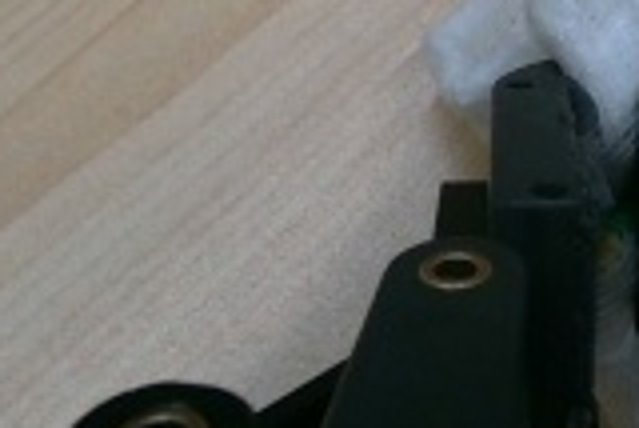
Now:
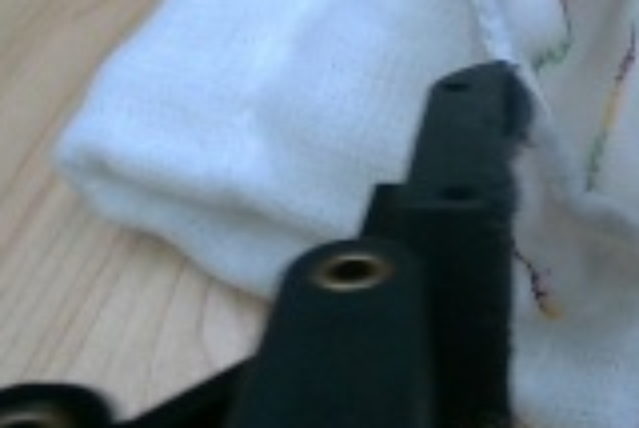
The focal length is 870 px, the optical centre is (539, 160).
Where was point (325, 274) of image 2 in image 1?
on the gripper
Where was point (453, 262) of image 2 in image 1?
on the gripper
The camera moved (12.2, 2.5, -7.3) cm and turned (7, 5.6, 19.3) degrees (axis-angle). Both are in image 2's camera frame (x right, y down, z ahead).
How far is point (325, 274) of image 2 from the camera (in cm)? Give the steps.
Match in image 1: it moves with the camera, so can't triangulate
Estimated depth ~ 7.4 cm
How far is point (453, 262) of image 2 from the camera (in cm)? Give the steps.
Match in image 1: it moves with the camera, so can't triangulate
Estimated depth ~ 7.7 cm
